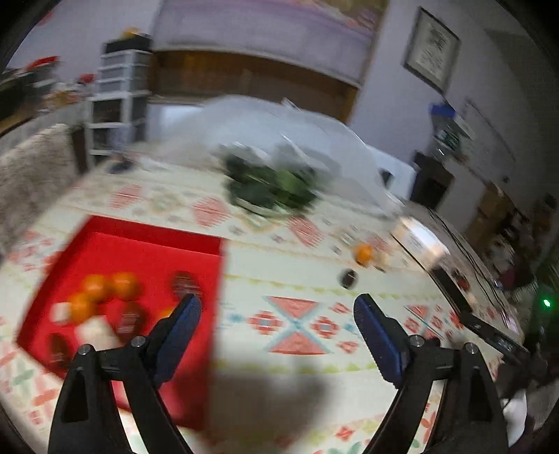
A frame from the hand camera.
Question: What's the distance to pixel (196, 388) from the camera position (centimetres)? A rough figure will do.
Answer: Roughly 15 centimetres.

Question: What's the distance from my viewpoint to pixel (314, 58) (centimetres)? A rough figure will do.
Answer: Roughly 102 centimetres.

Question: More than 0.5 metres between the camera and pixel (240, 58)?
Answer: Yes.

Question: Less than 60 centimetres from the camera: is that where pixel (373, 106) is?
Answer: No.

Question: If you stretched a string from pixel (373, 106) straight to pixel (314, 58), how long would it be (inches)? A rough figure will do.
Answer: Roughly 21 inches.

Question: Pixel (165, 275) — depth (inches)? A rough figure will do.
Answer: Roughly 10 inches.

